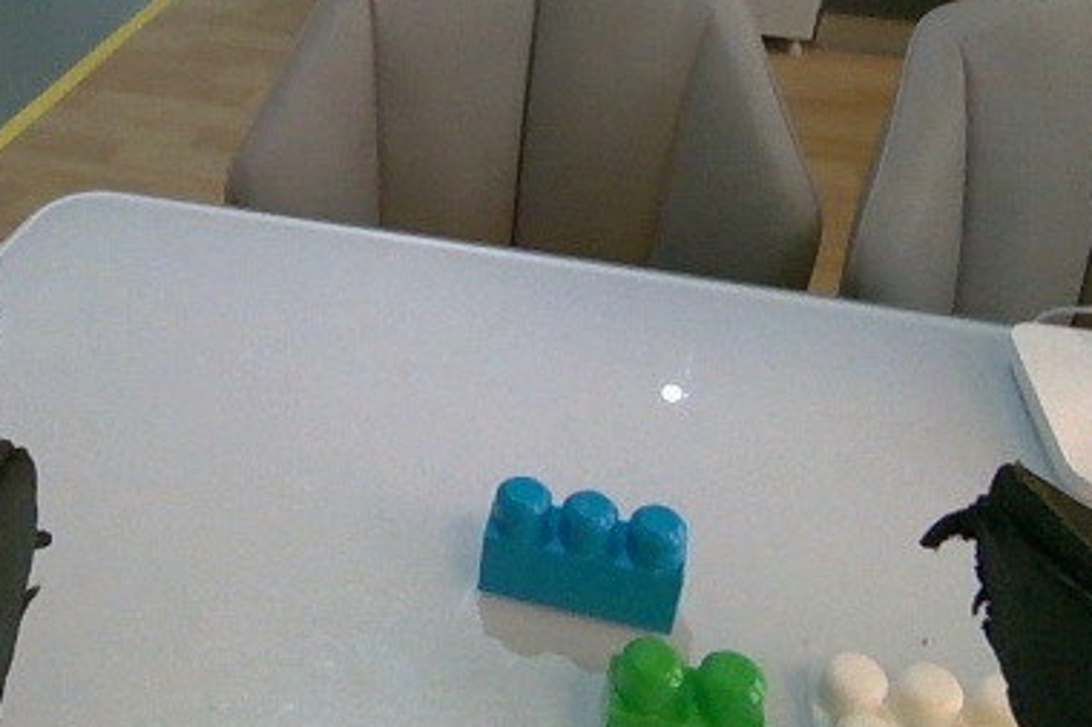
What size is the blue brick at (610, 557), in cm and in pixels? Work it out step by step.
True size ≈ 9.2 cm
Edges: (485, 529), (681, 574)
Apparent size = sqrt((681 - 485)^2 + (574 - 529)^2) = 201 px
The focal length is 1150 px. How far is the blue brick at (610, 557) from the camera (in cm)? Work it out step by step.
Depth = focal length * true size / apparent size = 1150 * 9.2 / 201 = 52.6 cm
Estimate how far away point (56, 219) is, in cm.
89.3
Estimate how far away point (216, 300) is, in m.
0.80
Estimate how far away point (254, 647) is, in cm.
54.0
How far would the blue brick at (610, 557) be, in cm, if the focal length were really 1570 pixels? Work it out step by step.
Depth = focal length * true size / apparent size = 1570 * 9.2 / 201 = 71.9 cm
